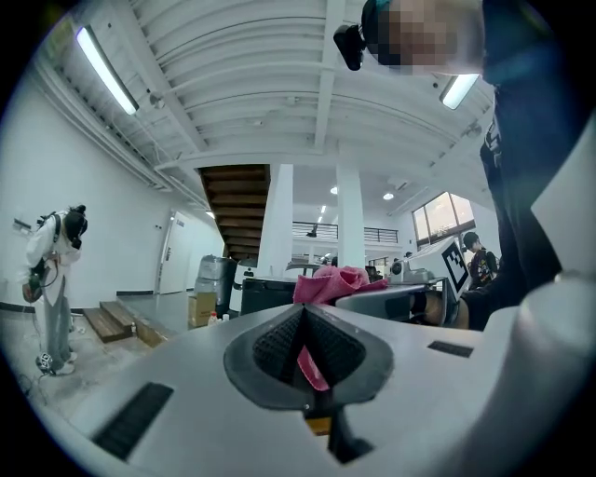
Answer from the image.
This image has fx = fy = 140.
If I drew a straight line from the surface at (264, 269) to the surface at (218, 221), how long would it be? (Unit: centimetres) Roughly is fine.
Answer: 203 cm.
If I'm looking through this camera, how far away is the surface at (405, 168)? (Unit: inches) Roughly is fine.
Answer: 66 in.
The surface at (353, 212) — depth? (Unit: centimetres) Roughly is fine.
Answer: 143 cm.
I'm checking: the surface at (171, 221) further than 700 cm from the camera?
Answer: No.
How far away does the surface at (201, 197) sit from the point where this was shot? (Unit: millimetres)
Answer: 2906 mm.
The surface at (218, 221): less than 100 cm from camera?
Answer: No.
